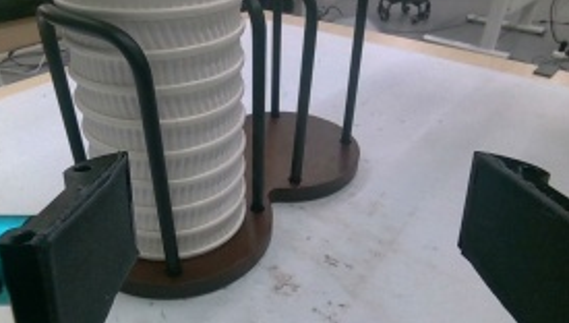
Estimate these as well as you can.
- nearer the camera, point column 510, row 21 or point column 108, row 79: point column 108, row 79
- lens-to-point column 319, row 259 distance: 9.6 inches
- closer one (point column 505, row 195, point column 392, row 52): point column 505, row 195
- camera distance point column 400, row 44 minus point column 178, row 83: 16.4 inches
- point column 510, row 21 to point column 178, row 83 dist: 127.3 inches
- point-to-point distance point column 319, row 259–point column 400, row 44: 16.6 inches
